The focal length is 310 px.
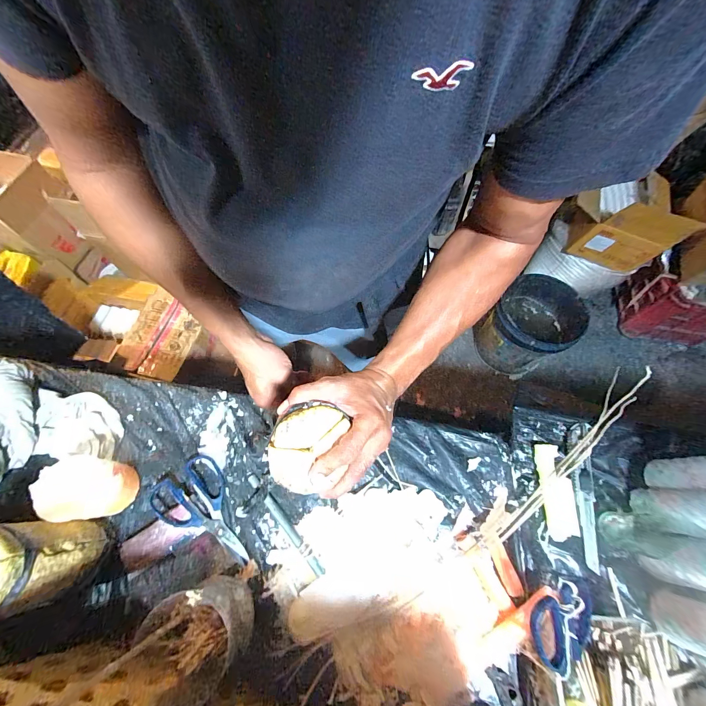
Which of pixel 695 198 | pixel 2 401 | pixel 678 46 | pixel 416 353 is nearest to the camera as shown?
pixel 678 46

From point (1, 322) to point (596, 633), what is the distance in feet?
4.16

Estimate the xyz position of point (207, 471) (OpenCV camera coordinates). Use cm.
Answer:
(-22.0, 17.9, 47.0)

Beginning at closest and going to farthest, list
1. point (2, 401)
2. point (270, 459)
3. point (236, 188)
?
point (236, 188) < point (270, 459) < point (2, 401)

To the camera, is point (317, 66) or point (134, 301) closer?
point (317, 66)

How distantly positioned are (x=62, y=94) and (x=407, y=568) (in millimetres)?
612

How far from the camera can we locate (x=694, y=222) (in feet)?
3.20

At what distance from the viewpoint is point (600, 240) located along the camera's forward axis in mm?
1096

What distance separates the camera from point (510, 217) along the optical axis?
0.955ft

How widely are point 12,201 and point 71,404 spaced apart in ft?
3.39

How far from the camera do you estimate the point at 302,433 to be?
12.15 inches

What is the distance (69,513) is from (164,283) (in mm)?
294

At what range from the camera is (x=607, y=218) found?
42.71 inches

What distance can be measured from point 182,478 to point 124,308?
1148 mm

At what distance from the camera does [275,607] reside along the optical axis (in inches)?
15.91

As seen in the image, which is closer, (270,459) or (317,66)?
(317,66)

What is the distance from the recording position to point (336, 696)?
14.35 inches

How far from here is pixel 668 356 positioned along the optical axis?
3.999 ft

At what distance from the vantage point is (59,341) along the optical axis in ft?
2.94

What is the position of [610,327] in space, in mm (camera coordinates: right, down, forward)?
(1111, -112, 1343)

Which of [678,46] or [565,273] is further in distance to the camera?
[565,273]

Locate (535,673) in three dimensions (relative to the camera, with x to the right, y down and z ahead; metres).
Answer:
(0.220, 0.387, 0.376)

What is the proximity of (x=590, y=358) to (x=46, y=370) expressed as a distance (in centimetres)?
171.8
